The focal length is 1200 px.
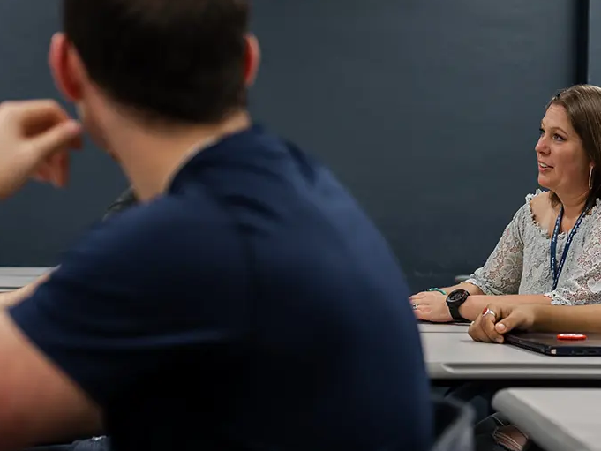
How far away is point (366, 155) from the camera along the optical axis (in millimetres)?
5315

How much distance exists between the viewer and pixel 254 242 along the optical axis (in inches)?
40.1

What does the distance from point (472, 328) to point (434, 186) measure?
2828 mm

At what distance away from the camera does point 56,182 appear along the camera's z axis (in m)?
1.38

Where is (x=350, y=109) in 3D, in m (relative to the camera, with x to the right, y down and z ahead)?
(0.22, -0.51, 5.32)

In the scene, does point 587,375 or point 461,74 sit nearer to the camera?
point 587,375

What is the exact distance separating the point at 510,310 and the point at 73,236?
304 centimetres

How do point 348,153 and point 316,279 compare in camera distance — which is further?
point 348,153

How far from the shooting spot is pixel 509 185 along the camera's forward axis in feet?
17.5

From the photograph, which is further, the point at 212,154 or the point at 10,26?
the point at 10,26

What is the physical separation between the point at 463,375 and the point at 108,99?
1122 mm

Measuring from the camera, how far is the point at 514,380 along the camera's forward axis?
219 centimetres

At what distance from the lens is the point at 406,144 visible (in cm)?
532

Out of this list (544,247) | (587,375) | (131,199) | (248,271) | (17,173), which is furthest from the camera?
(544,247)

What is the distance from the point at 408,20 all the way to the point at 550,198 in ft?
6.75

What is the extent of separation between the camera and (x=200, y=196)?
41.3 inches

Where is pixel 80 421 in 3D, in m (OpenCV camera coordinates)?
(-0.18, 0.16, 1.04)

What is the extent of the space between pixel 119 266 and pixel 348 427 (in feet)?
0.78

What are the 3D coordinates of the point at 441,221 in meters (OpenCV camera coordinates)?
(0.63, -0.02, 5.33)

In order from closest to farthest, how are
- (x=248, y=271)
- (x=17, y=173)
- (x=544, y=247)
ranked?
(x=248, y=271) < (x=17, y=173) < (x=544, y=247)

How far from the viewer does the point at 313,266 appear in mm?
1031

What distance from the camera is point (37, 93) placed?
5.23m

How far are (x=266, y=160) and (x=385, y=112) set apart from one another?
4265mm
